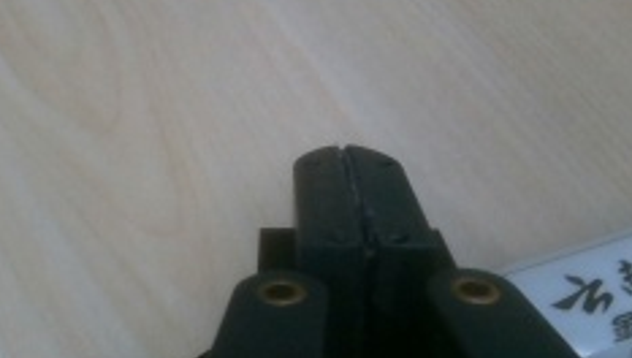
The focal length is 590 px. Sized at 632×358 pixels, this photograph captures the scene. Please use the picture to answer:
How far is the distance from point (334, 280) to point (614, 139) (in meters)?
0.091

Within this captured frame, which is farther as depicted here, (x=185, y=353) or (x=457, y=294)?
(x=185, y=353)

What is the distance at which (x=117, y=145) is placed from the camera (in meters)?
0.136

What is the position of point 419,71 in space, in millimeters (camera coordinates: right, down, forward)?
(25, -26, 143)

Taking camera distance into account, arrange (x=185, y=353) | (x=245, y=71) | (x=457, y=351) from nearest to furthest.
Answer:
(x=457, y=351)
(x=185, y=353)
(x=245, y=71)

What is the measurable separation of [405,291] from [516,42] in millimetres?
91

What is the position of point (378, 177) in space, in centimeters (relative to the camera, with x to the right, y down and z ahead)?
(1.0, 0.0, 9.6)

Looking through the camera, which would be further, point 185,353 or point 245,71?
point 245,71

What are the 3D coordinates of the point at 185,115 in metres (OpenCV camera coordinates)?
(-0.031, -0.015, 0.138)

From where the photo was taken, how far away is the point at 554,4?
0.150 m

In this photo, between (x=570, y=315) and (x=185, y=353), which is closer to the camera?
(x=570, y=315)

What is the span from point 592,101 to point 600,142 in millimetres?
10

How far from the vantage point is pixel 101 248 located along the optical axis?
0.418 ft

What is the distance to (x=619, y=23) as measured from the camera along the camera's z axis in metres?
0.148

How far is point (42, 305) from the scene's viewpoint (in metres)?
0.123

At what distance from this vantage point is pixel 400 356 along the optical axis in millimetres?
79

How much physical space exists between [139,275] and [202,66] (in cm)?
5.2

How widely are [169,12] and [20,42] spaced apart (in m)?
0.039

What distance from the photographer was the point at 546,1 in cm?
15.0

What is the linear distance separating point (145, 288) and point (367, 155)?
0.183 ft

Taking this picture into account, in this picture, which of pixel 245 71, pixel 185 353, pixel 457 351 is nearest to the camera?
pixel 457 351

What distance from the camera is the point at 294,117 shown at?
13.9 cm

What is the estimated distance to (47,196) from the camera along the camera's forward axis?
0.430ft
